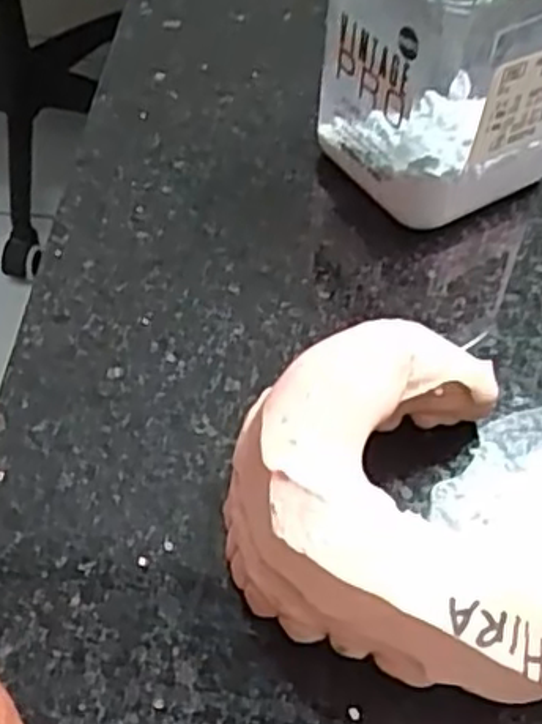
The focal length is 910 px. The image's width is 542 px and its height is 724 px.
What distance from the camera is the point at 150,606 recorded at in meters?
0.141

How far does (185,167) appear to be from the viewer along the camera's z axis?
0.212 meters

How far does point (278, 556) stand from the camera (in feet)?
0.416

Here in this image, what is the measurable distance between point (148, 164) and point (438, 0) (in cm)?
7.5

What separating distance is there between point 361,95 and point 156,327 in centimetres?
6.1

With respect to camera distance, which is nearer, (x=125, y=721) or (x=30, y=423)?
(x=125, y=721)

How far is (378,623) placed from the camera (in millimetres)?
118

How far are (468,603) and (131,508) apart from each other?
0.199 feet

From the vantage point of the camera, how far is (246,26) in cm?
24.9

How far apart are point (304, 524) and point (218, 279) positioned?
0.075 metres

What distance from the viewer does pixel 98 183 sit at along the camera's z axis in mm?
206

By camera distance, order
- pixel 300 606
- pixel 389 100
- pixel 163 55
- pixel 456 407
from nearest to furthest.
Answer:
pixel 300 606 < pixel 456 407 < pixel 389 100 < pixel 163 55

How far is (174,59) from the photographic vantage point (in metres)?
0.238

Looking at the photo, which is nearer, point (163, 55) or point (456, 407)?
point (456, 407)

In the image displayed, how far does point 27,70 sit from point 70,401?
1419 mm

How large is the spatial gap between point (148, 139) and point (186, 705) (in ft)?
0.441

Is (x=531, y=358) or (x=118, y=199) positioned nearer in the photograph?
(x=531, y=358)

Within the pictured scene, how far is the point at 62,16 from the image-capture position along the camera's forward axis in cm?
138.6

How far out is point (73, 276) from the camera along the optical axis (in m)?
0.188

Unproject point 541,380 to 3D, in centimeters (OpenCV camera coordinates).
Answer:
(5.0, 0.4, 17.3)

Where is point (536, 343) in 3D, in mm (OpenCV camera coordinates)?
(51, -3, 179)

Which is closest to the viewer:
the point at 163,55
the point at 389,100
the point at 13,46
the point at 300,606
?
the point at 300,606

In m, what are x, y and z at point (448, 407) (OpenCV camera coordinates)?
(0.030, 0.008, 0.157)
